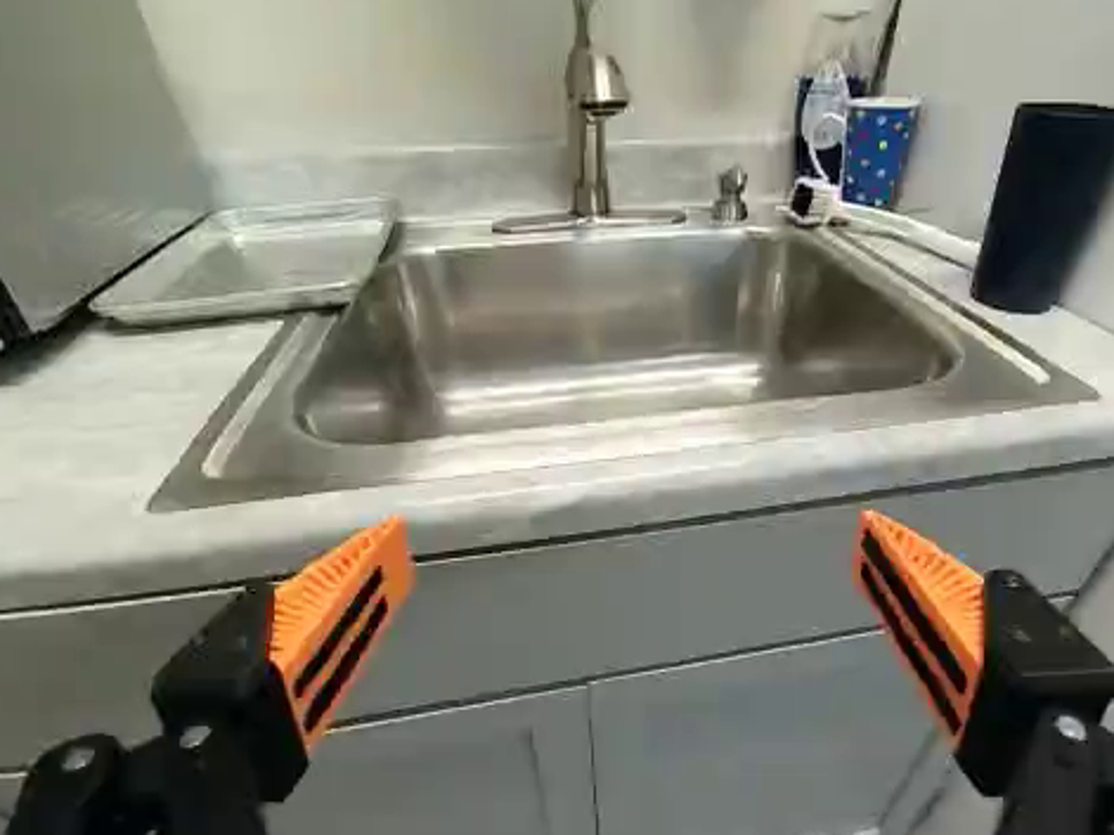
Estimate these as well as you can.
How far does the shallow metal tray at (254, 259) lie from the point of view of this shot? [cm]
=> Maybe 67.5 cm.
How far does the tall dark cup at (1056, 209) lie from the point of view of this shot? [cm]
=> Maybe 47.2 cm.
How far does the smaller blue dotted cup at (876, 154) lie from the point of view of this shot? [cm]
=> Maybe 71.1 cm.
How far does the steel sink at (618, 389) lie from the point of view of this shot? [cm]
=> Maybe 78.3 cm.
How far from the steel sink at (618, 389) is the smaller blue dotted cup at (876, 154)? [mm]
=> The distance is about 447 mm.
